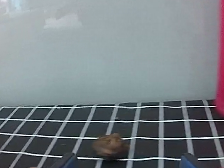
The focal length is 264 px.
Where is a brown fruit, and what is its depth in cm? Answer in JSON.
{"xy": [110, 146], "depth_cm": 32.3}
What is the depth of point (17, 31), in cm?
47.7
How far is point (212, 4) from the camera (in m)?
0.43
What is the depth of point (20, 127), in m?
0.42
